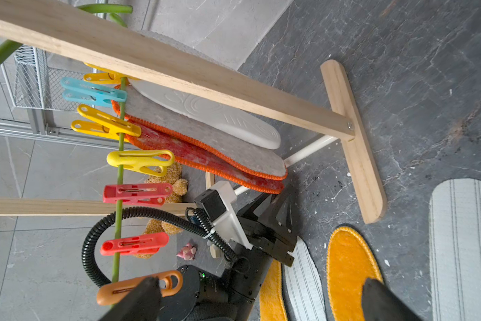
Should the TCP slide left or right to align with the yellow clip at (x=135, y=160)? Should be left.
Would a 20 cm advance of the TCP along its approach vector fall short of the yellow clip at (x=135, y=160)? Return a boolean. False
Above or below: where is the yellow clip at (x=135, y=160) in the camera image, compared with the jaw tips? In the camera image, the yellow clip at (x=135, y=160) is above the jaw tips.
